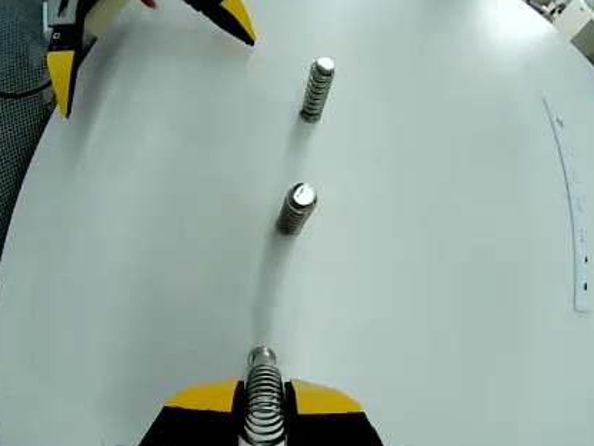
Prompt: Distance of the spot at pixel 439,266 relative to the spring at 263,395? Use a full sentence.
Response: A straight line from the spring at 263,395 to the spot at pixel 439,266 would be 0.169 m long.

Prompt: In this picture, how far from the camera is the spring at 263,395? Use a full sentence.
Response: The distance between the lens and the spring at 263,395 is 0.096 m.

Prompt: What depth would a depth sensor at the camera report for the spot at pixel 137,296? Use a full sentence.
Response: From where the picture was taken, the spot at pixel 137,296 is about 0.172 m away.

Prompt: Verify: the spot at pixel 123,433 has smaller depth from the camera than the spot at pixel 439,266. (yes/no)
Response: yes

